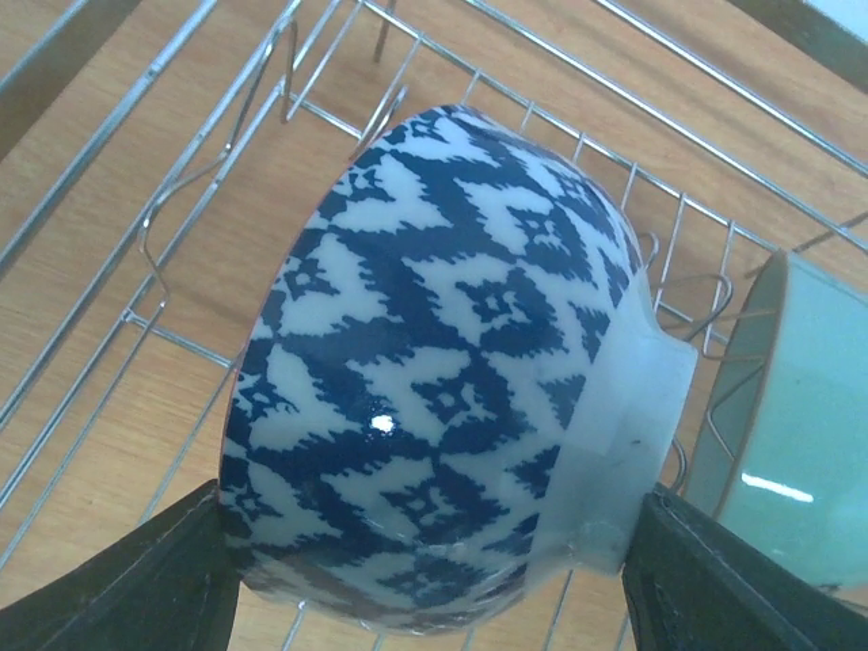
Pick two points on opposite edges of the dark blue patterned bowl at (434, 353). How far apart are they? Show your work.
Actual span ≈ 6.6 cm
Edge pixels: (260, 312), (664, 463)
Span in pixels = √((664 - 260)² + (463 - 312)²) = 431 px
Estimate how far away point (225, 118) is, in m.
0.24
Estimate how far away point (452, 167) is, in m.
0.08
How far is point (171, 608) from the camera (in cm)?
7.1
